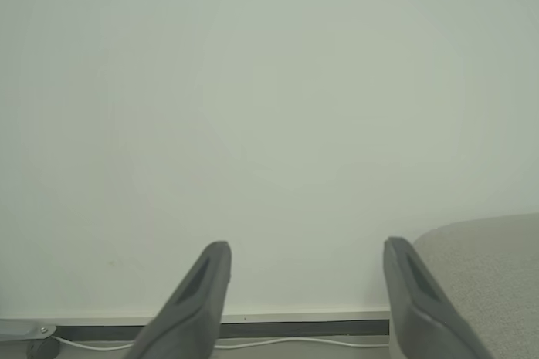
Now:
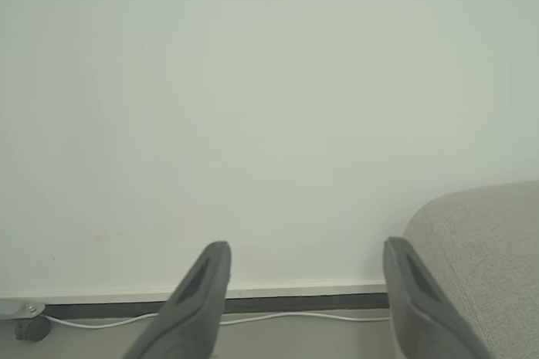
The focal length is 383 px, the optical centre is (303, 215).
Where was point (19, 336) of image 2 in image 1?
[30, 356]
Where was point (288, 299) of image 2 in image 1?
[291, 324]
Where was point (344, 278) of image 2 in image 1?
[345, 304]
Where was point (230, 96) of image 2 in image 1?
[241, 132]
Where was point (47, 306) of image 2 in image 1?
[58, 328]
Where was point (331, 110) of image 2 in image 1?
[334, 146]
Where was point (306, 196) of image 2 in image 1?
[310, 225]
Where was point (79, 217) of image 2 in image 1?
[95, 242]
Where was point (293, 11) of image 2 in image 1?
[301, 58]
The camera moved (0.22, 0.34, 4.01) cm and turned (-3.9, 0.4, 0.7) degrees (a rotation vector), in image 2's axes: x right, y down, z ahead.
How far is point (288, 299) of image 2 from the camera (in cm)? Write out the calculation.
Match in image 1: (291, 324)
Lens distortion: small
Corrected for the turn = (291, 324) rotated by (3.9, -0.4, -0.7) degrees = (290, 296)
Shift in y = 296 - 299 = -3 px, too small to triangulate
Depth ≈ 82.8 cm
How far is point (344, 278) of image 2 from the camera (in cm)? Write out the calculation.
Match in image 1: (345, 304)
Lens distortion: small
Corrected for the turn = (345, 304) rotated by (3.9, -0.4, -0.7) degrees = (343, 276)
Shift in y = 276 - 278 = -2 px, too small to triangulate
Depth ≈ 80.2 cm
